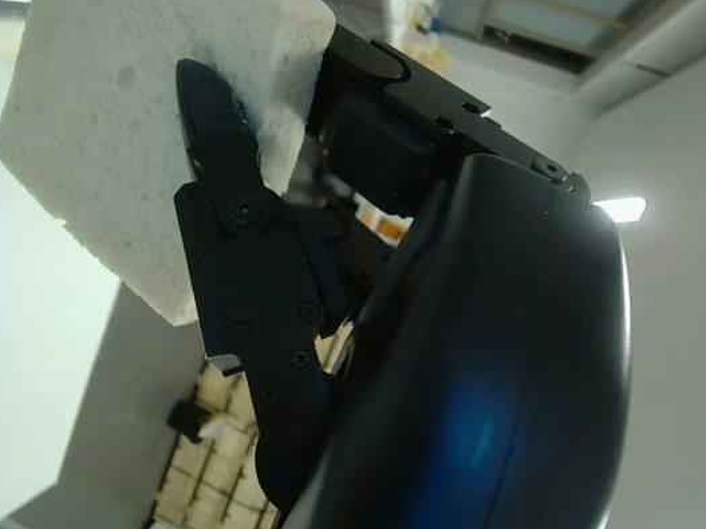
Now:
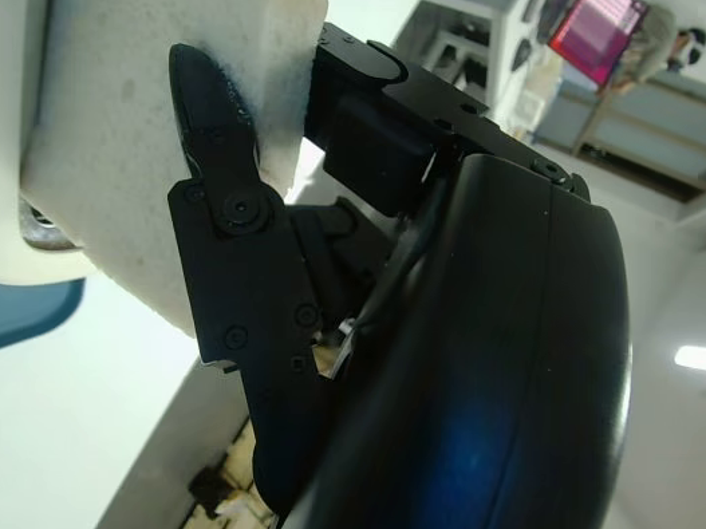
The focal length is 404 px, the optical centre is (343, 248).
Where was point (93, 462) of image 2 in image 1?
[48, 368]
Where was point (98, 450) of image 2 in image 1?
[50, 355]
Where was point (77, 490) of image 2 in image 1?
[40, 398]
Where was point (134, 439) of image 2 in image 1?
[86, 345]
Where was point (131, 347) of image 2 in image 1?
[53, 243]
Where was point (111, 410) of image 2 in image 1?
[52, 312]
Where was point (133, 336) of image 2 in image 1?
[51, 230]
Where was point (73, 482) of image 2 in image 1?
[33, 389]
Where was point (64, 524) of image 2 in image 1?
[38, 433]
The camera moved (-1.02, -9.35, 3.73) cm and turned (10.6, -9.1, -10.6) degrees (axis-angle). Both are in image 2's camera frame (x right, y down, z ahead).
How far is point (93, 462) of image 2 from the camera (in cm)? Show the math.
Same point in image 1: (48, 368)
Lens distortion: small
Without the rotation = (48, 368) rotated by (-10.6, 9.1, 10.6) degrees = (101, 387)
Parallax in y = 387 - 462 = -75 px
Pixels from centre = 387 - 248 = 139 px
Depth = (focal length × move down - pixels from centre × move ahead) / parallax = (404 × (-9.35) - 139 × 3.73) / (-75) = (-3777.4 - 518.47) / (-75) = -4295.87 / (-75) = 57.3 cm
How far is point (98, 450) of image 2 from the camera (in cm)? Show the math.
Same point in image 1: (50, 355)
Lens distortion: small
Without the rotation = (50, 355) rotated by (-10.6, 9.1, 10.6) degrees = (106, 375)
Parallax in y = 375 - 450 = -75 px
Pixels from centre = 375 - 248 = 127 px
Depth = (focal length × move down - pixels from centre × move ahead) / parallax = (404 × (-9.35) - 127 × 3.73) / (-75) = (-3777.4 - 473.71) / (-75) = -4251.11 / (-75) = 56.7 cm
